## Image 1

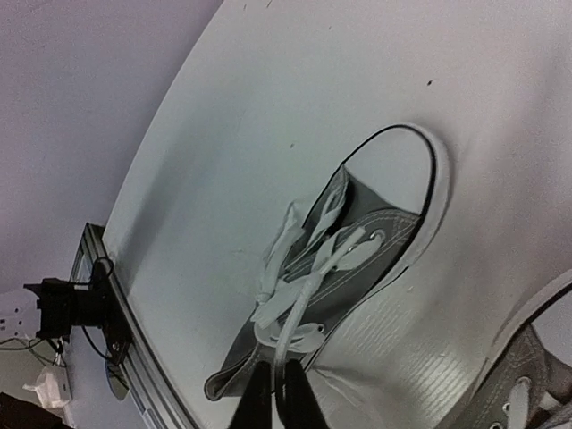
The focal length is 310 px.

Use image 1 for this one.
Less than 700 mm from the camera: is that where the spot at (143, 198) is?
Yep.
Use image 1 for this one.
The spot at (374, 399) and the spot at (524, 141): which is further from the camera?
Looks like the spot at (374, 399).
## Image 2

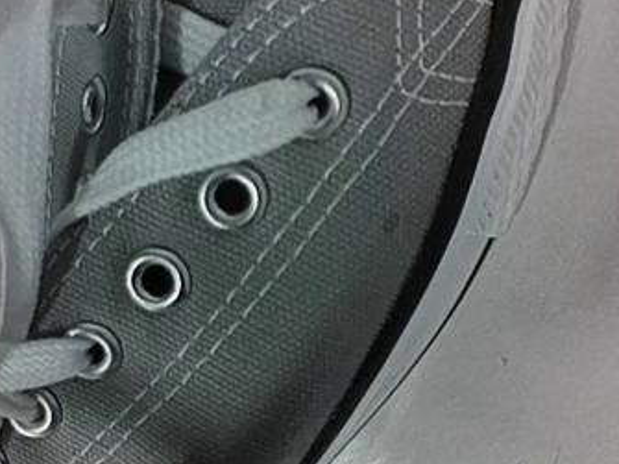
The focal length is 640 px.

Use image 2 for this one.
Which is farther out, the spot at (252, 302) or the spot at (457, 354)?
The spot at (457, 354) is further.
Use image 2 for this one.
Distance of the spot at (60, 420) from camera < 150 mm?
Yep.
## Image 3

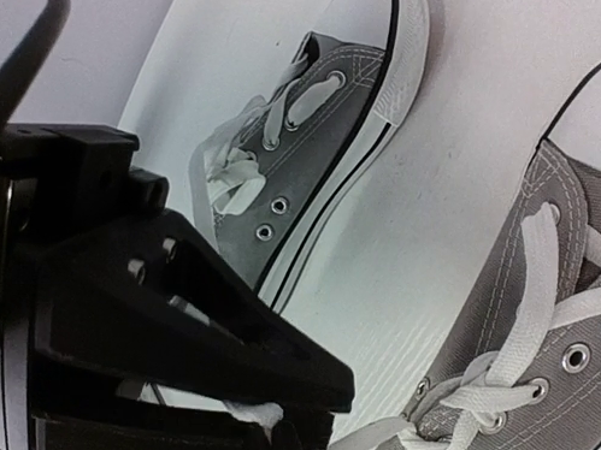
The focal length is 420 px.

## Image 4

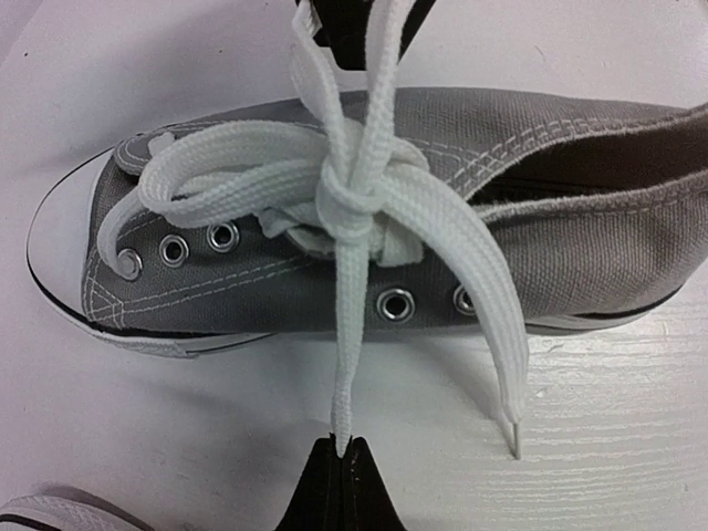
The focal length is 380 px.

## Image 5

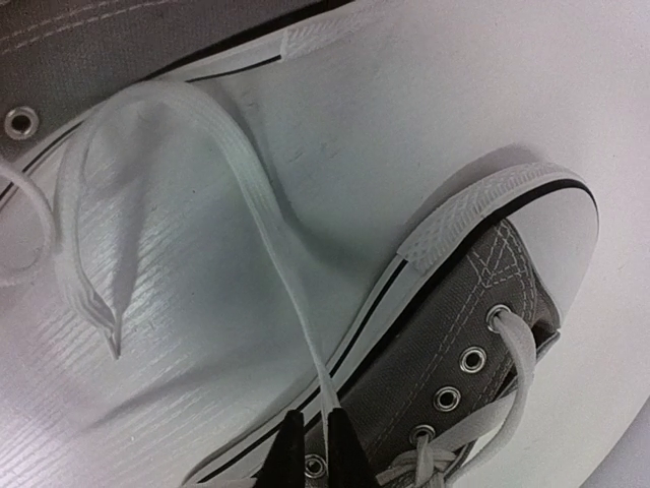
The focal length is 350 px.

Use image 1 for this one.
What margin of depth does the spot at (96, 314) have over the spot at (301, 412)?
Depth difference is 363 mm.
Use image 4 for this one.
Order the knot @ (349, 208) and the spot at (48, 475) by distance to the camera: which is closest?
Looks like the knot @ (349, 208).
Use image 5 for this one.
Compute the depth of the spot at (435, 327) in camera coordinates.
106 mm.
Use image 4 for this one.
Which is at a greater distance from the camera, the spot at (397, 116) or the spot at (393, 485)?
The spot at (393, 485) is farther.
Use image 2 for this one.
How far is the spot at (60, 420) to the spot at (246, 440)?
About 31 mm, straight-line.
